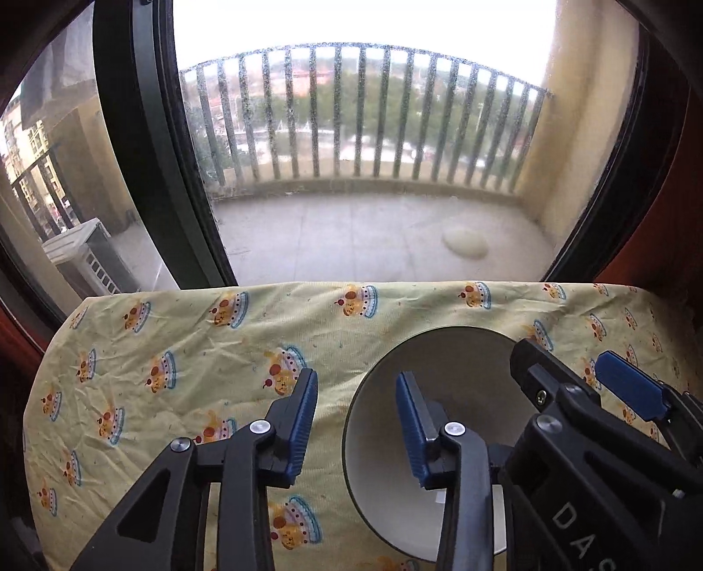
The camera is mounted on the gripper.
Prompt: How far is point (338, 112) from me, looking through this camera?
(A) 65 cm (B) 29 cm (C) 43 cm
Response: B

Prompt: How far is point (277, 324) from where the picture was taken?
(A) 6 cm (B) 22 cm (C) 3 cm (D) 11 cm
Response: B

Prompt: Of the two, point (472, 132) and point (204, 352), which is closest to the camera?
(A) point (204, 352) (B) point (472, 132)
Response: A

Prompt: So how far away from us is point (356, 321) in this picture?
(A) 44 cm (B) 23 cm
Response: B

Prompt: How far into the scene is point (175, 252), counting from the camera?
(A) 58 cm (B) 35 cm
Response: B

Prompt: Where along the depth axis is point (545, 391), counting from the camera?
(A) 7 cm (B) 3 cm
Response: A

